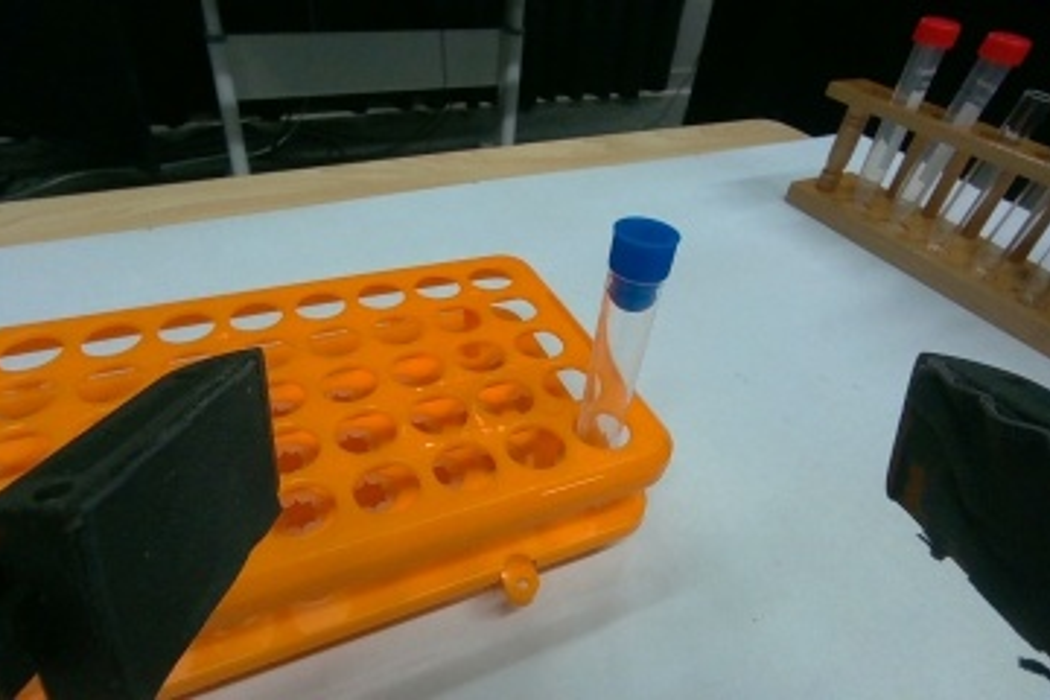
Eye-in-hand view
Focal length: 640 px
Edge to edge, how wide is the blue cap? 0.014 metres
Distance, the blue cap at pixel (643,237) to the orange rack at pixel (450,491)? 0.084 metres
Tell me the actual length of the blue cap. 0.023 metres
